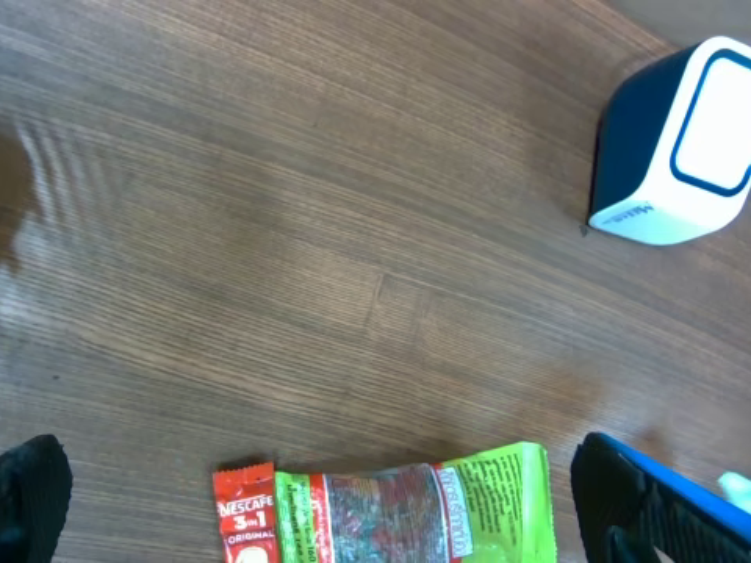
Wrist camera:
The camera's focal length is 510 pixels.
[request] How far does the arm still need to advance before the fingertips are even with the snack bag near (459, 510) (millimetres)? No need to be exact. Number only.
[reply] 130
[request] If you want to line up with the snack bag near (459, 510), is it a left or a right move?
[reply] right
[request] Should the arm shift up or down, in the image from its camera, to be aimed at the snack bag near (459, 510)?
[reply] down
